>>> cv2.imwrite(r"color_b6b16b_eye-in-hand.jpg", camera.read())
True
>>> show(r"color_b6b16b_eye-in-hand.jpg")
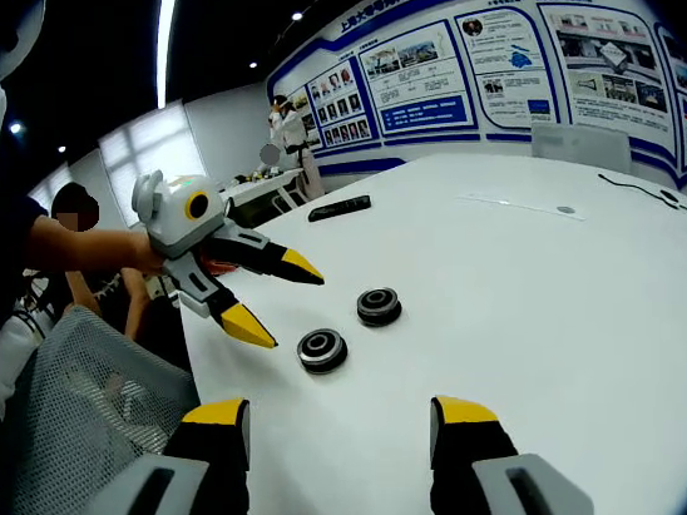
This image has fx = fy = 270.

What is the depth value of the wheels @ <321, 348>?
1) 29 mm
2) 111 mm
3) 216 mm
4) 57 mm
3

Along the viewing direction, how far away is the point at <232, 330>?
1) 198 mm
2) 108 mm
1

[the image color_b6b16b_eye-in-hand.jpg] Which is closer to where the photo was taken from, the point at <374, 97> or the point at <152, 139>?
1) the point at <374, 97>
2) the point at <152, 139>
1

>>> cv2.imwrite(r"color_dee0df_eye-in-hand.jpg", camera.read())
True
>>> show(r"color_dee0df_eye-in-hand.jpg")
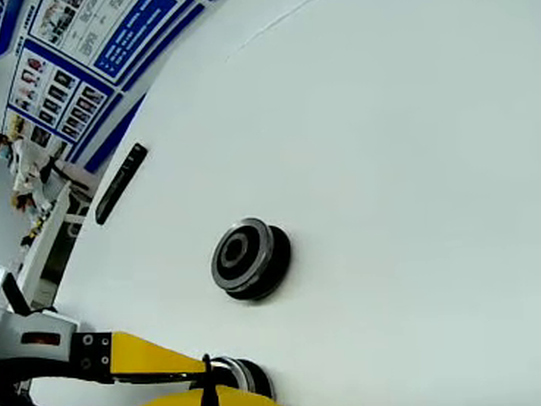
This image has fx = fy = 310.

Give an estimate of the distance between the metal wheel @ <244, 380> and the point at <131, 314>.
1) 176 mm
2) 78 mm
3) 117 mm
1

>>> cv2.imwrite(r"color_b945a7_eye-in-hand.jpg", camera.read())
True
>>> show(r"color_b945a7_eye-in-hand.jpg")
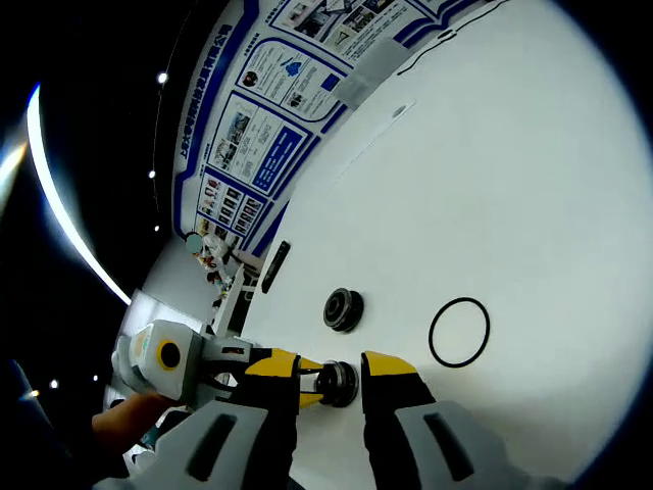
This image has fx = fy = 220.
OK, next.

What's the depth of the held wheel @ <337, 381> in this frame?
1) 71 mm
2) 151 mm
2

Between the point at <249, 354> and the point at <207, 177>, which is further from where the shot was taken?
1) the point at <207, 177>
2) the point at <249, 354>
1

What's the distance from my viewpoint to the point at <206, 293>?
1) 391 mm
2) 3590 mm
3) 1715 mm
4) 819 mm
2

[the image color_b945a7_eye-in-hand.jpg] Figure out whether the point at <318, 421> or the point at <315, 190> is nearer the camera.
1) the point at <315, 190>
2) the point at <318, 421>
2

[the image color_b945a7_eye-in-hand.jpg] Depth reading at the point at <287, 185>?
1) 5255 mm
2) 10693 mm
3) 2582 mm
3

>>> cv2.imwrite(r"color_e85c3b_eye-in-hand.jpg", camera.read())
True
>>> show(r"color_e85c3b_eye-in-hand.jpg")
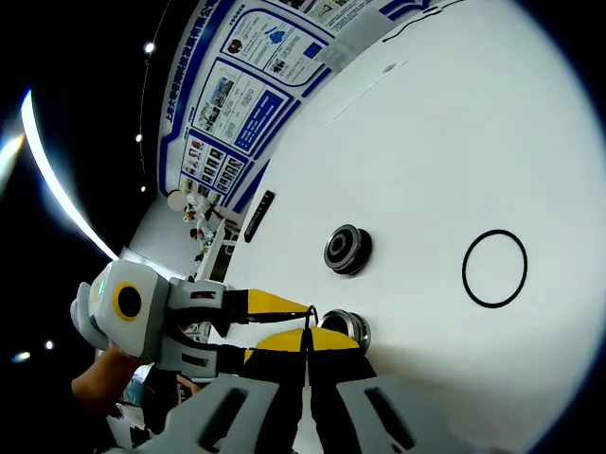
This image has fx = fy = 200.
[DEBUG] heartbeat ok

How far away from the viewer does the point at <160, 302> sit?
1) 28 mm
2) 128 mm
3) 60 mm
2

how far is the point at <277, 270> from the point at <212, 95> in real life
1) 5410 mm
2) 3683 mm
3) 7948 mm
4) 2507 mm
4

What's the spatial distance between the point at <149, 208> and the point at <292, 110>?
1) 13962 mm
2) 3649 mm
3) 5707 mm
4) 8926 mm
2

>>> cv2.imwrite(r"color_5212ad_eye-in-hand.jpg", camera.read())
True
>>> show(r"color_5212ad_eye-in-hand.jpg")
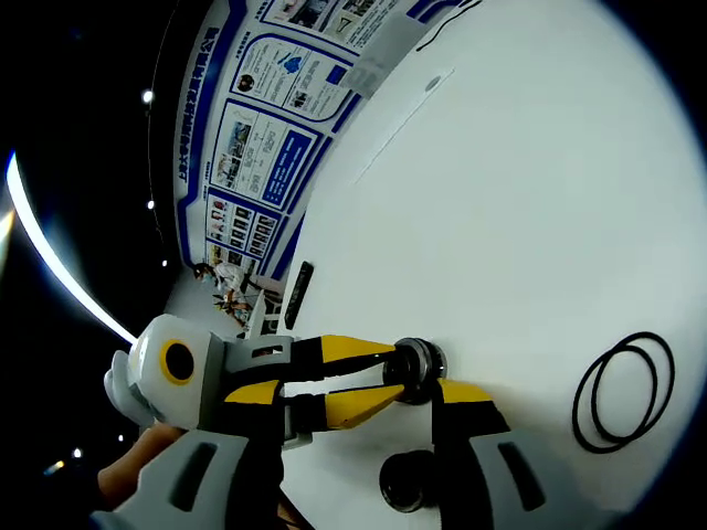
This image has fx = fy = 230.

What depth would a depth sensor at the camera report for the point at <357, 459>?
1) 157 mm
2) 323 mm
1

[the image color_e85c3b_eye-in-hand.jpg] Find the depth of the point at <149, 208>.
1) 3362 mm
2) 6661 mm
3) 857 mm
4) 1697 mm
1

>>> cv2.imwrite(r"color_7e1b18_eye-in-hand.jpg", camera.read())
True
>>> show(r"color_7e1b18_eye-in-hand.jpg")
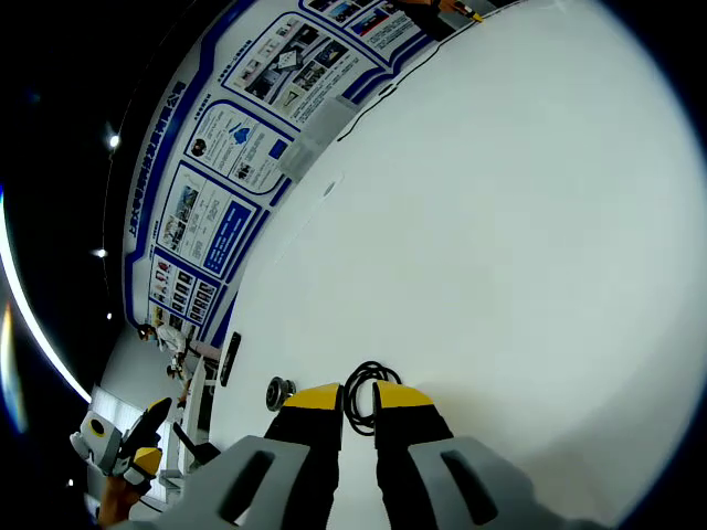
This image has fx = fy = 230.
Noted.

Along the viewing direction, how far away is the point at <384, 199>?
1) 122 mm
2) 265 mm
2

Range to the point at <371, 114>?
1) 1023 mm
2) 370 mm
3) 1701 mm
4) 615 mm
4

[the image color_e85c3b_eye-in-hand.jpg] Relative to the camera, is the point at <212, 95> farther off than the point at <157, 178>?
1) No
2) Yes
1

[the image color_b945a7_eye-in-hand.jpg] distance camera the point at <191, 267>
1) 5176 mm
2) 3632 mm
2

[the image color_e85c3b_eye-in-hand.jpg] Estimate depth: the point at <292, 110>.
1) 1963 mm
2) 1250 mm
1

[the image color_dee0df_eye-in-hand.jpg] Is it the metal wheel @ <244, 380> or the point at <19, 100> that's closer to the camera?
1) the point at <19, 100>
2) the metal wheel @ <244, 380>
2

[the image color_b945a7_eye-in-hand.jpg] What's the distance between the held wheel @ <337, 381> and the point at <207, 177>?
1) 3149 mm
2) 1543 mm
1

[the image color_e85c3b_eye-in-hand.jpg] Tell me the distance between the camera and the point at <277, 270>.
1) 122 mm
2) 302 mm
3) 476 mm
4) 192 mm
2

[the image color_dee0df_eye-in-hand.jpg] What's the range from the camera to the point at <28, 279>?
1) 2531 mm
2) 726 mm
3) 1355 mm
3

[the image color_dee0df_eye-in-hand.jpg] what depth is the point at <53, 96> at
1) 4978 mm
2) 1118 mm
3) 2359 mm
3

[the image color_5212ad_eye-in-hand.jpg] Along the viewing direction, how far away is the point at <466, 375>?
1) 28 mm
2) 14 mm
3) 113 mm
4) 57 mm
3

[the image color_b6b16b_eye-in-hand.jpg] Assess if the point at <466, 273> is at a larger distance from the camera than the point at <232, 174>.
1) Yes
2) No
2

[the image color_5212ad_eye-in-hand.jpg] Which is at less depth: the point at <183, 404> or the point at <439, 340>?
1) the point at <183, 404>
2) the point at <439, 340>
1

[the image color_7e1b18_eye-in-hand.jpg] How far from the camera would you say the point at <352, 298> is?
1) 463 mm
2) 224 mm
2

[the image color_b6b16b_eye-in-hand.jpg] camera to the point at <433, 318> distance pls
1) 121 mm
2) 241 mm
2

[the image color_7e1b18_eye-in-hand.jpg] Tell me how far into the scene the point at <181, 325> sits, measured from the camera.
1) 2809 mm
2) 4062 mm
1

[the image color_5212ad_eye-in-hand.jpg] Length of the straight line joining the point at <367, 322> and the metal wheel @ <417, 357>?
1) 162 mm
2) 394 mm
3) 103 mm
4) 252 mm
3

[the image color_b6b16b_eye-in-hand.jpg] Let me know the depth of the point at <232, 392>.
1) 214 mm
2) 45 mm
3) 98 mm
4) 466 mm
1

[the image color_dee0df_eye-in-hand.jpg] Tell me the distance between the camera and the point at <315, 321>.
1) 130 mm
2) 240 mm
1

